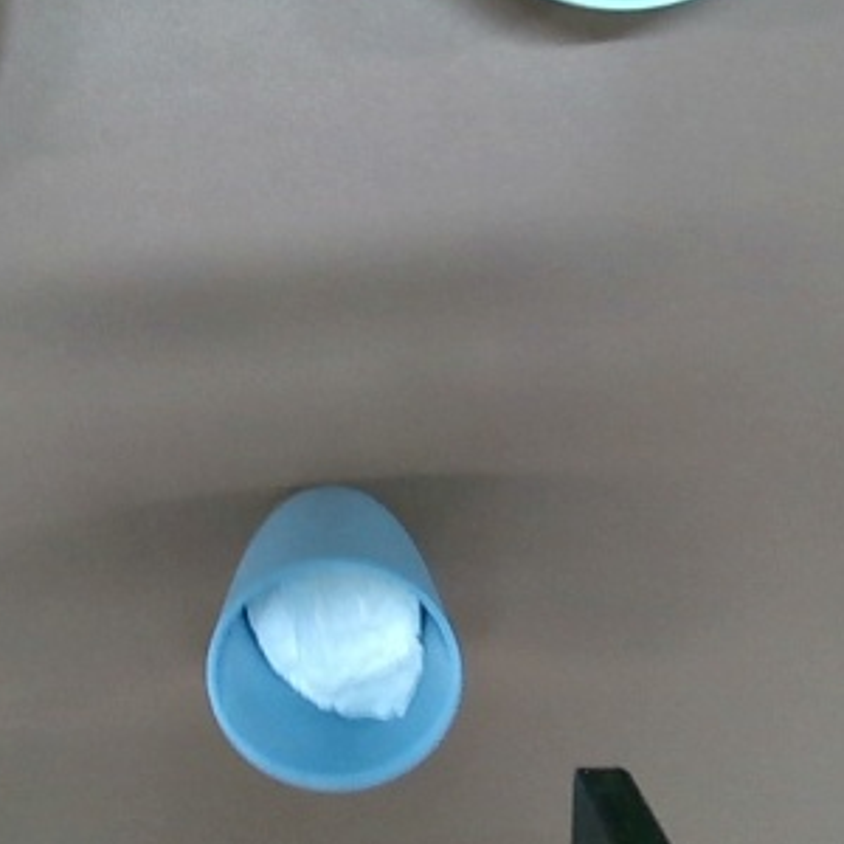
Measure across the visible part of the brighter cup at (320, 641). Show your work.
Actual span ≈ 9.8 cm
Edges: (271, 516), (377, 783)
Span in pixels = sqrt((377 - 271)^2 + (783 - 516)^2) = 287 px
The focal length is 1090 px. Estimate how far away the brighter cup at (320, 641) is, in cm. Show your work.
Distance from the camera = focal length * actual span / span in pixels = 1090 * 9.8 / 287 = 37.2 cm
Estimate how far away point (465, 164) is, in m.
0.40
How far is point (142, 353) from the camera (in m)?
0.42
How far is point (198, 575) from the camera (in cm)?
44.0
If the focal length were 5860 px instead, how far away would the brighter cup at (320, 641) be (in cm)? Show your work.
Distance from the camera = focal length * actual span / span in pixels = 5860 * 9.8 / 287 = 200.1 cm
